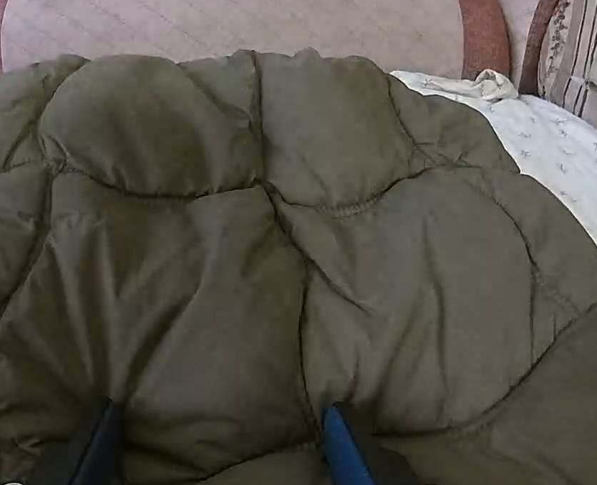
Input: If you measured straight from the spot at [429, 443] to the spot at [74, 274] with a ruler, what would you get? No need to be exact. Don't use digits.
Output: eleven centimetres
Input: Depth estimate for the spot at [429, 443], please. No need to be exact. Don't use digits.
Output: eleven centimetres
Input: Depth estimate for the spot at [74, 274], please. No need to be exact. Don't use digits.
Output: eleven centimetres
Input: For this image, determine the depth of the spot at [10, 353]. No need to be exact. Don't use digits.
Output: ten centimetres
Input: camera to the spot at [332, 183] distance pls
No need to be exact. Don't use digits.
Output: sixteen centimetres
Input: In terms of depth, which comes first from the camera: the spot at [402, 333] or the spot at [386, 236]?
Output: the spot at [402, 333]
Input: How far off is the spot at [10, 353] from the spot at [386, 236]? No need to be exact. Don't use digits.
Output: twelve centimetres
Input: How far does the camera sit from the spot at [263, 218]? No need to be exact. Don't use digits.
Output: fourteen centimetres
